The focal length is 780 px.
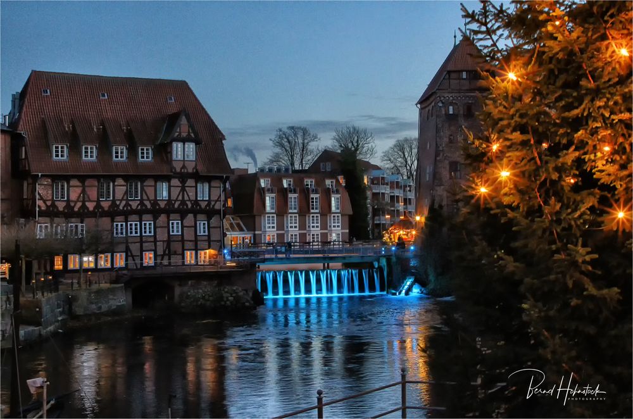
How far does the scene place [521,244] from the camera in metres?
8.83

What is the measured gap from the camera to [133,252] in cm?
4584

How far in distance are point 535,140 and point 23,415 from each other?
14.9 metres

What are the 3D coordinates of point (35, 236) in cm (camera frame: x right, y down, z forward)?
(-1384, 132, 3844)

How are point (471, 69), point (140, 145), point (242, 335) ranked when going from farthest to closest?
point (471, 69), point (140, 145), point (242, 335)

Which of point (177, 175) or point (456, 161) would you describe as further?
point (456, 161)

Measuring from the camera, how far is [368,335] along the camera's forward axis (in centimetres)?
3447

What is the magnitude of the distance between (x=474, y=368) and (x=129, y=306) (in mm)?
35225

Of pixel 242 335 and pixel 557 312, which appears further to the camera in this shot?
pixel 242 335

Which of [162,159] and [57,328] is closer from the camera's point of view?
[57,328]

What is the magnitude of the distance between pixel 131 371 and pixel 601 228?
2163cm

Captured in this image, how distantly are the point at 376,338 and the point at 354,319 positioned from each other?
6.81 m

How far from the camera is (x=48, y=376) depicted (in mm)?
25891

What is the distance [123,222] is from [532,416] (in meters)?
39.2

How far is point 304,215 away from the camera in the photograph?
66.8 metres

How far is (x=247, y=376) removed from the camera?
25.8 metres

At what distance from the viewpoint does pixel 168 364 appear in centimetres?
2852

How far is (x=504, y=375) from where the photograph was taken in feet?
30.7

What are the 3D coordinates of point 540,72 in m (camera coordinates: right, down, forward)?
(2.65, -1.62, 9.24)

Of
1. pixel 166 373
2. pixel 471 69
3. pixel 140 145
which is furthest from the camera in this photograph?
pixel 471 69

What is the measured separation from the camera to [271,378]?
2564 centimetres

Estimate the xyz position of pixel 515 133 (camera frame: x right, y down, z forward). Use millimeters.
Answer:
(2267, -861, 8898)

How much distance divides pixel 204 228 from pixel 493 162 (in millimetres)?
39818
